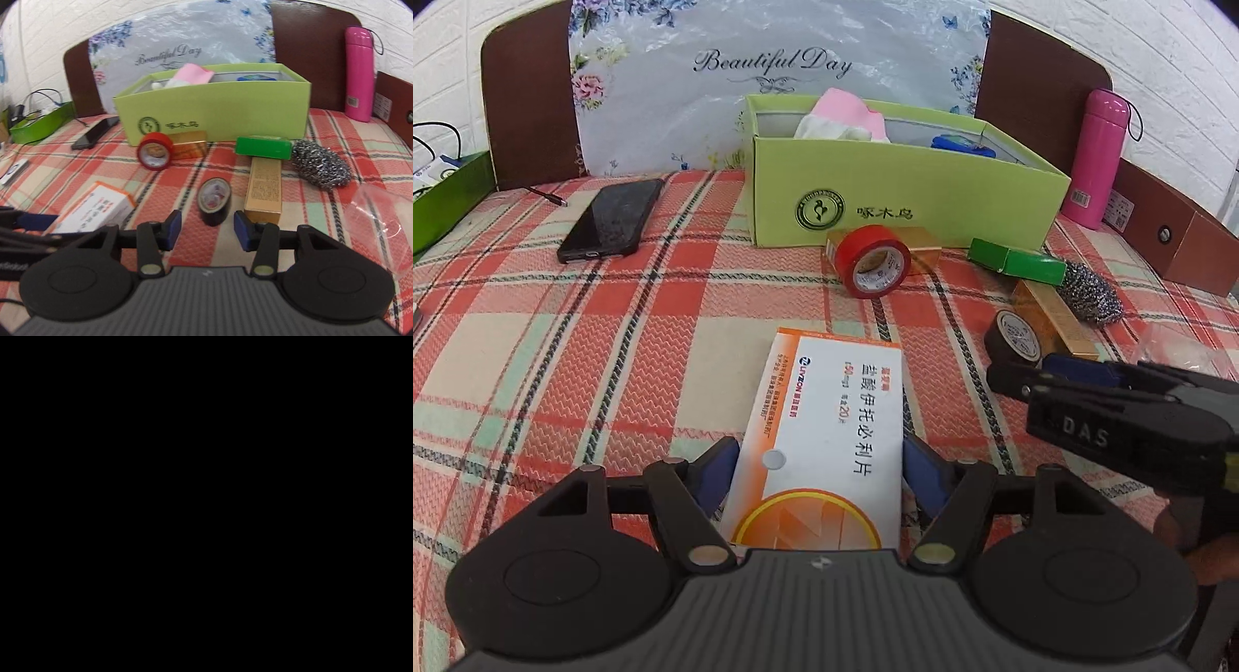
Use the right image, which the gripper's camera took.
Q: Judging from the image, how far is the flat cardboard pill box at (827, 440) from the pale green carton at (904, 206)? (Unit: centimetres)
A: Best guess: 20.3 cm.
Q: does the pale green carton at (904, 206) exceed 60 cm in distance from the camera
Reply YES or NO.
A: NO
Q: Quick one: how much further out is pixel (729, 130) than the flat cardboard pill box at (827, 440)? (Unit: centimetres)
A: That's about 24.5 cm.
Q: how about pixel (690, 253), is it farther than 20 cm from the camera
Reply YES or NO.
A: YES
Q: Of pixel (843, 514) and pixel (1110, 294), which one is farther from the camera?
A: The more distant is pixel (1110, 294).
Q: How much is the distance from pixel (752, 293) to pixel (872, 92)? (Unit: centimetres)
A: Estimated: 29.5 cm.
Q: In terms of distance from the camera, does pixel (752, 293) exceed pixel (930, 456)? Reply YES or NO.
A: YES
